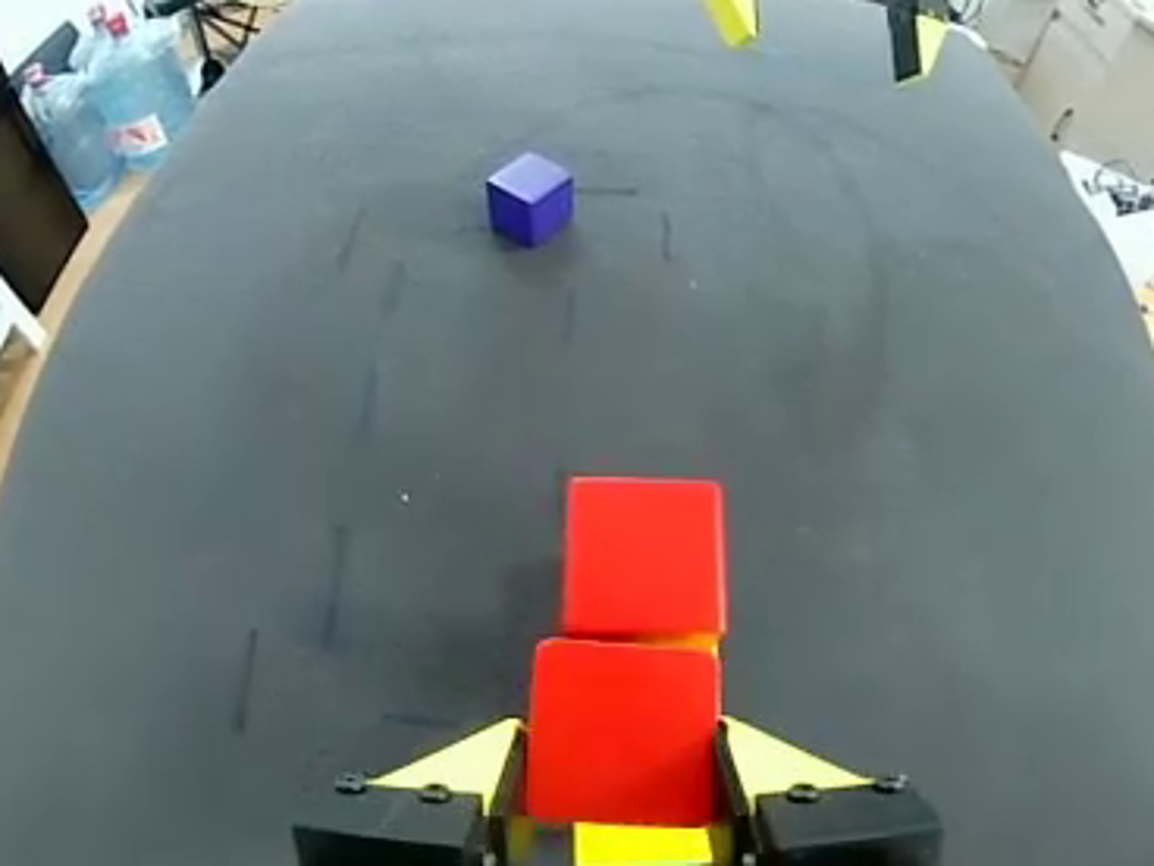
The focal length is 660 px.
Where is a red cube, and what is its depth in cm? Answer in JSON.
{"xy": [644, 541], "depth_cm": 12.5}
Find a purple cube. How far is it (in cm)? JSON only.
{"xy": [534, 189], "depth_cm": 28.7}
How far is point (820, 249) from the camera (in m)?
0.330
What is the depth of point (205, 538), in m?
0.237
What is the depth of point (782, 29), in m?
0.449
